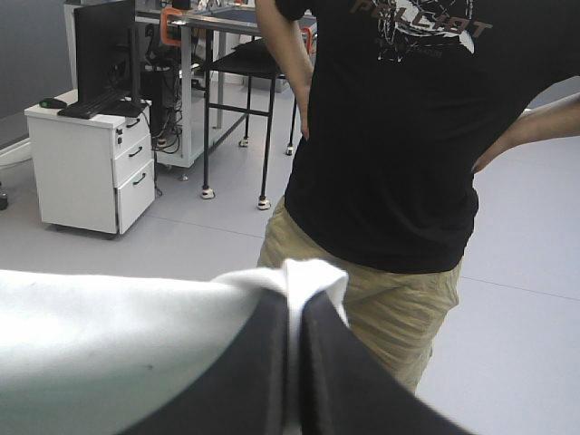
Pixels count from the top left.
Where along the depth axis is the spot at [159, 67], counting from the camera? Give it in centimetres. 250.8 cm
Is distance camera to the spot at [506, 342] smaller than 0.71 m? no
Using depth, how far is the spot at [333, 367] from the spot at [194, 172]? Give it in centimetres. 266.0 cm
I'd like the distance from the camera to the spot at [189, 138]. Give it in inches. 96.5 in
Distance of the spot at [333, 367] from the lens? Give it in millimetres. 79 mm
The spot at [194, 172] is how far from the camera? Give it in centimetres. 267.1 cm
